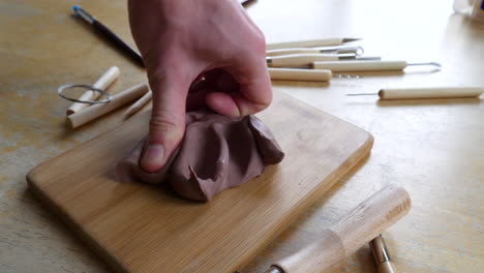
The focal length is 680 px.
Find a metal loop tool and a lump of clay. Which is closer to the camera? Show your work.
Metal loop tool: pixel (88, 88), depth ≈ 55.4 cm
Lump of clay: pixel (209, 155), depth ≈ 45.8 cm
Compare the depths: 45.8 < 55.4
Closer: lump of clay
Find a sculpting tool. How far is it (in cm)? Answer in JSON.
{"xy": [367, 65], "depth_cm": 60.7}
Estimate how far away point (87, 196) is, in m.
0.45
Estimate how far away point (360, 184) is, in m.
0.48
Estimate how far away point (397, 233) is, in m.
0.44
